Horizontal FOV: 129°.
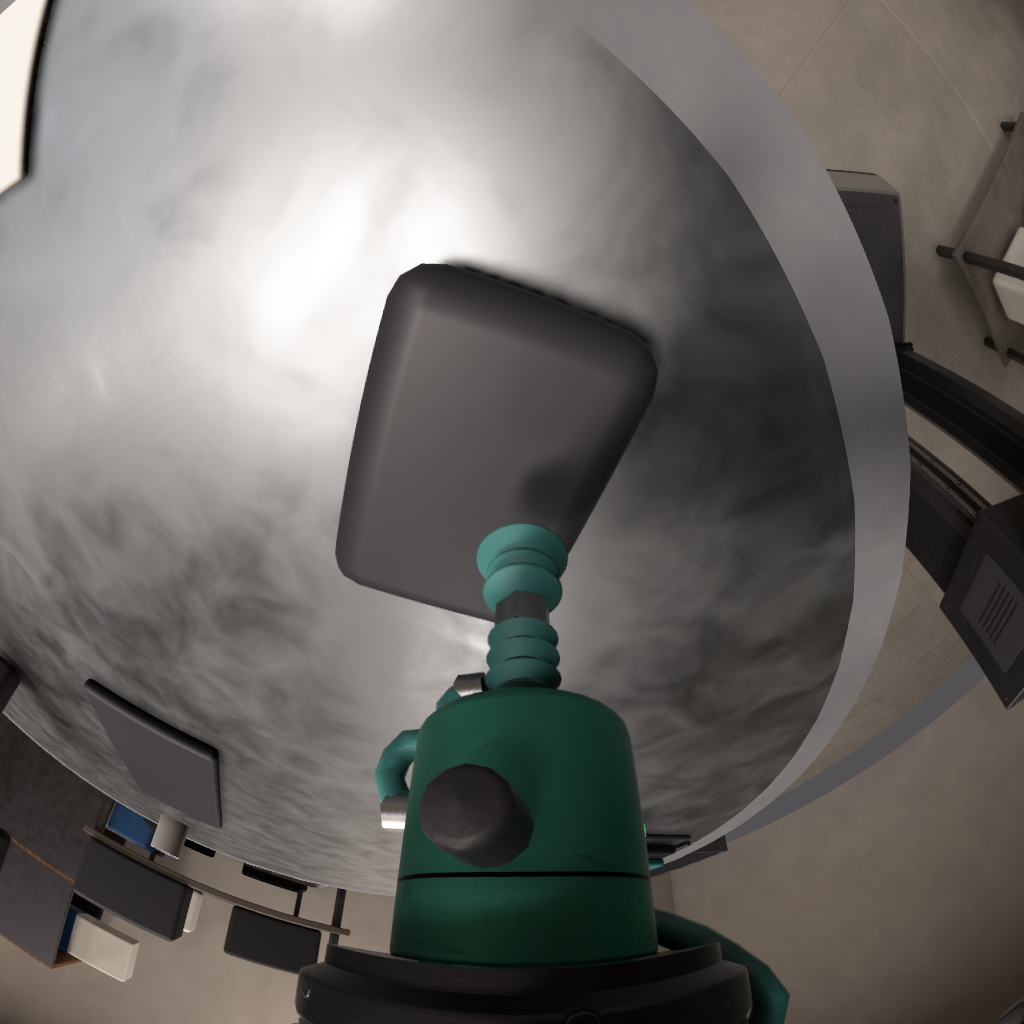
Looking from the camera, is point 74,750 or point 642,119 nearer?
point 642,119

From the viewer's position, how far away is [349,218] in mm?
123

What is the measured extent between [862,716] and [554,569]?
3.452 meters

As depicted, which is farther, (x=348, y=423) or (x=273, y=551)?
(x=273, y=551)

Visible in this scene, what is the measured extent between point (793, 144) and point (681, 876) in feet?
21.008

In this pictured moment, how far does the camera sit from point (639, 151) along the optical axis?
4.31 inches

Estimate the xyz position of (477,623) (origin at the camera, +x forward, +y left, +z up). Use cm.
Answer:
(22.6, 1.8, -5.7)

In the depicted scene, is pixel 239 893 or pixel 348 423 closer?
pixel 348 423

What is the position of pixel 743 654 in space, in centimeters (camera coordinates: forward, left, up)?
(24.5, -14.1, -8.7)

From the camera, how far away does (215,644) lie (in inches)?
9.85

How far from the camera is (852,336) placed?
0.138 metres

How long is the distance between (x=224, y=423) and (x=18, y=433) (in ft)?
0.604

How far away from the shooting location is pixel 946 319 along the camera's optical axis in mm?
888

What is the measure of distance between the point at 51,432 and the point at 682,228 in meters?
0.323

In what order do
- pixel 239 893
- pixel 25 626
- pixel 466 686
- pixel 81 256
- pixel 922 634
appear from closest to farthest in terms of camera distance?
pixel 466 686 < pixel 81 256 < pixel 25 626 < pixel 922 634 < pixel 239 893

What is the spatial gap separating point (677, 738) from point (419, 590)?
0.252 meters

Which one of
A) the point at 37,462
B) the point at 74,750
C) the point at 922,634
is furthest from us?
the point at 922,634

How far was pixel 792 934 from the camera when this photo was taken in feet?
8.084

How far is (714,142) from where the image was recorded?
10.5cm

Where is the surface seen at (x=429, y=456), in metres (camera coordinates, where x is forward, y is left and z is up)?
(0.140, 0.026, 0.017)

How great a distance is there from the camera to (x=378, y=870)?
64.9 cm

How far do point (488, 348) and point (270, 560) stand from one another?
0.521 ft

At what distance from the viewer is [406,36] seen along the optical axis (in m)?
0.086
